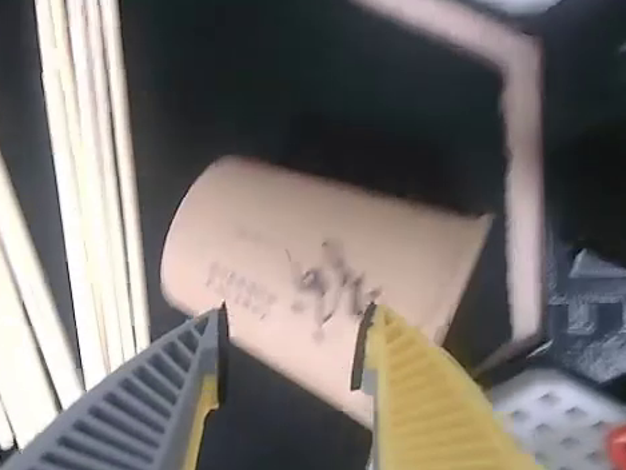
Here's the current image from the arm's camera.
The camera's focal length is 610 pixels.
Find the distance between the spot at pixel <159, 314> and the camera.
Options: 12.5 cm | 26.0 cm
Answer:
26.0 cm
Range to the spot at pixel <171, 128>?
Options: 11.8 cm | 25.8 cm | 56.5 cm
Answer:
25.8 cm
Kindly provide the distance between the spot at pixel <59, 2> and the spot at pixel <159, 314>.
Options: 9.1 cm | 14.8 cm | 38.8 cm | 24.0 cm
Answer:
14.8 cm
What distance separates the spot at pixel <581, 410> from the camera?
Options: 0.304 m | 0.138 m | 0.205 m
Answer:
0.205 m
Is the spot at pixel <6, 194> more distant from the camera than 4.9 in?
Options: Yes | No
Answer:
Yes
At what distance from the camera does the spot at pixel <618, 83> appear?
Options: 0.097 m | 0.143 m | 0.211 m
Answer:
0.211 m
